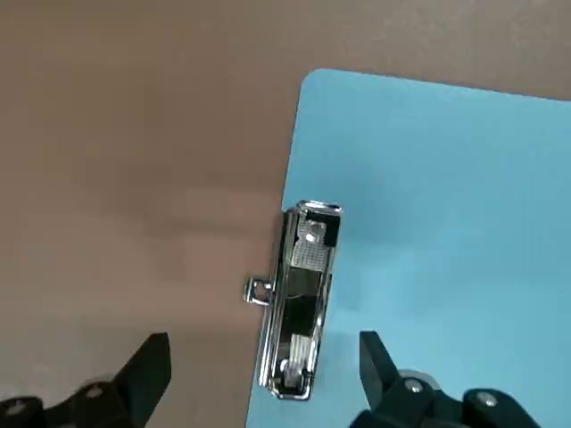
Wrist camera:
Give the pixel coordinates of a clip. 301,299
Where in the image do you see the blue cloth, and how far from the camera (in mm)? I don't see a blue cloth.
